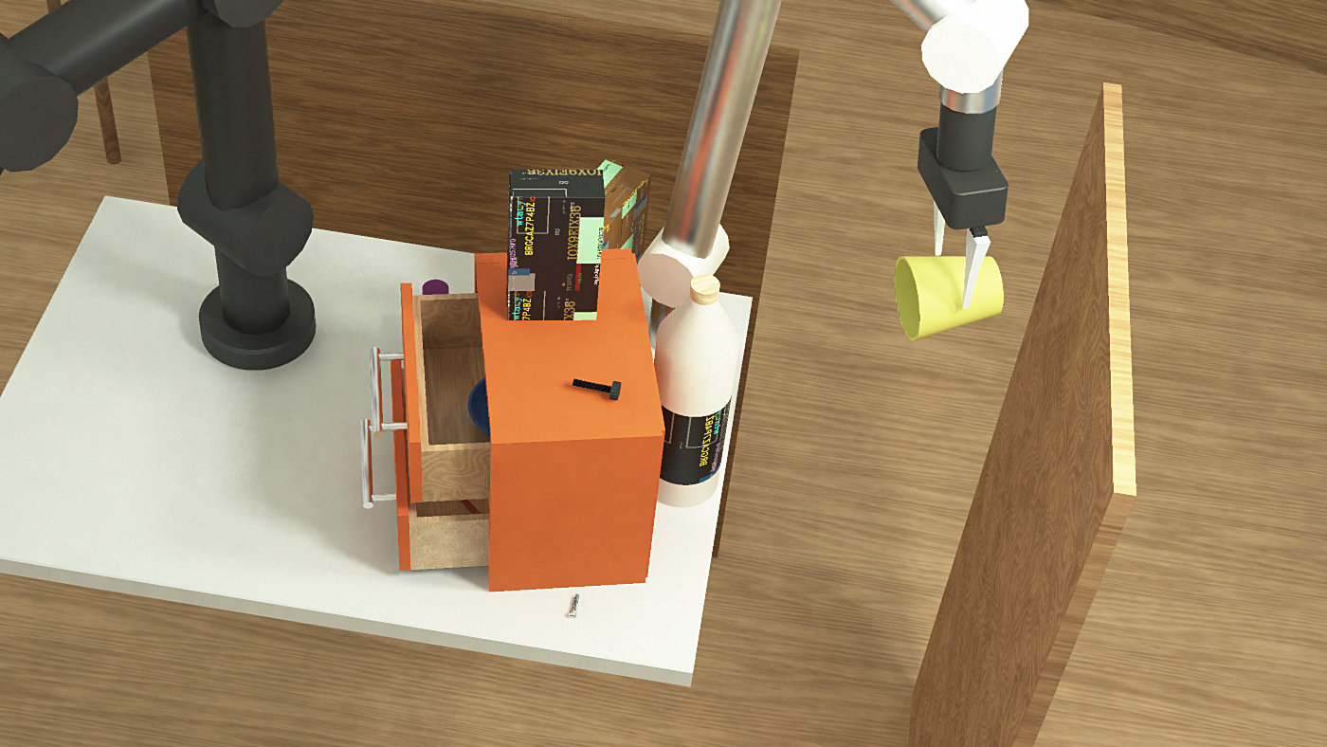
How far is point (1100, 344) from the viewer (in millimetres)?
1860

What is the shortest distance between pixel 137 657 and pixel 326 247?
2.895 feet

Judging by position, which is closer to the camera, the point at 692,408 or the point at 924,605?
the point at 692,408

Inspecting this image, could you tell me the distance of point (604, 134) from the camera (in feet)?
8.254

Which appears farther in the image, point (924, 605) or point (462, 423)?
point (924, 605)

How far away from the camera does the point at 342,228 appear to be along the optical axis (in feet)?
8.895

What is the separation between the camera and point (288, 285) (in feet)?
7.509

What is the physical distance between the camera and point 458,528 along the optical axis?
2000 mm

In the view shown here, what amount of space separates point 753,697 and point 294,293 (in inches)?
42.25

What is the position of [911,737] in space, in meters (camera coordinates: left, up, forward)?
(-0.377, -0.554, 2.896)

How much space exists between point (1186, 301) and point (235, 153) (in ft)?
7.136

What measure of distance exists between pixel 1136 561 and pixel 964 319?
1.335 meters

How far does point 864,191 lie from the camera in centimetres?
378.6

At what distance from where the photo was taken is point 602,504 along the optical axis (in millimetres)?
1963

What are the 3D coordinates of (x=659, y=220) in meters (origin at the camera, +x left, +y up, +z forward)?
(0.006, 0.210, 2.613)

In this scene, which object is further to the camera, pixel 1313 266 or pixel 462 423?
pixel 1313 266

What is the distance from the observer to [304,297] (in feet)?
7.473
